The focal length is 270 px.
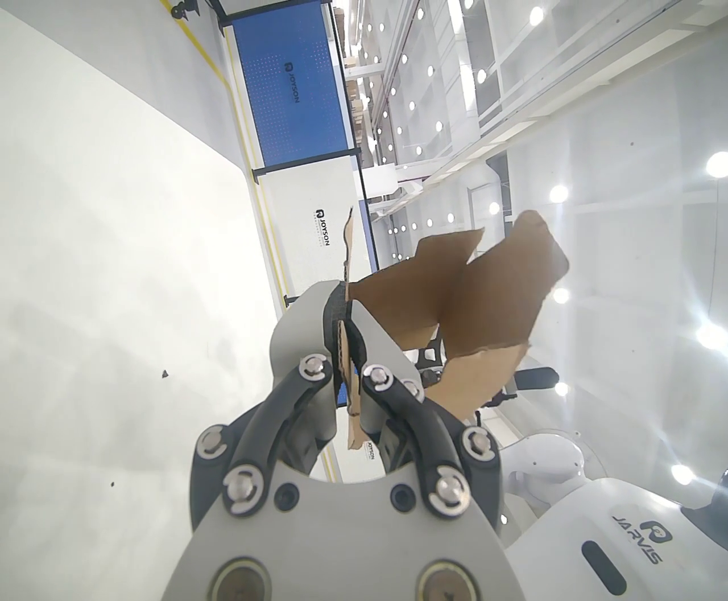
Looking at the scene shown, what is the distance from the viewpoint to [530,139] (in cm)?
397.3

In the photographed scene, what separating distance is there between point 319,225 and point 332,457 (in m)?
3.115

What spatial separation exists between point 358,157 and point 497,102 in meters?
2.915

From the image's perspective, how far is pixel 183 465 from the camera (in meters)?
0.256

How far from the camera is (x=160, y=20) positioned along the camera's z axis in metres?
1.422

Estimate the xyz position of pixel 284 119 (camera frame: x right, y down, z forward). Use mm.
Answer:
(-660, -1944, 2777)

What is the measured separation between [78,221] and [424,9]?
22.237 feet

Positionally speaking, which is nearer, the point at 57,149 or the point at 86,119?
the point at 57,149

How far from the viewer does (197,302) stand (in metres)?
0.337

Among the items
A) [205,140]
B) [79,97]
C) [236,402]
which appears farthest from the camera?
[205,140]

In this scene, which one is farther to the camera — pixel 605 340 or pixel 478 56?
pixel 478 56

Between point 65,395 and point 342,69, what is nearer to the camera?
point 65,395

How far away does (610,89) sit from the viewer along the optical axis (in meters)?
2.797

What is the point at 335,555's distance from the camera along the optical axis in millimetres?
50

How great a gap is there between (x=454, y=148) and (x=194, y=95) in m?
4.666

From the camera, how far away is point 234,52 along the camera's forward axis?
263.5 cm

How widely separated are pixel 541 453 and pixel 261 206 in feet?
10.130

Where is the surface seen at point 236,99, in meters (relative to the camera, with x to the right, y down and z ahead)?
(-1.145, -2.126, 2.703)

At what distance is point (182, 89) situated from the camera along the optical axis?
1611 mm

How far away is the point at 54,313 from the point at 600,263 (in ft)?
15.989

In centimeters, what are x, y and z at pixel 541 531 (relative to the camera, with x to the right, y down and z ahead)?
(29.1, 33.9, 37.9)

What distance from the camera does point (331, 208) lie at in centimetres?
297.9

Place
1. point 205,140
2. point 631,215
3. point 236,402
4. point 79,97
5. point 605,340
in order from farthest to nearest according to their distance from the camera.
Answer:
point 605,340
point 631,215
point 205,140
point 236,402
point 79,97
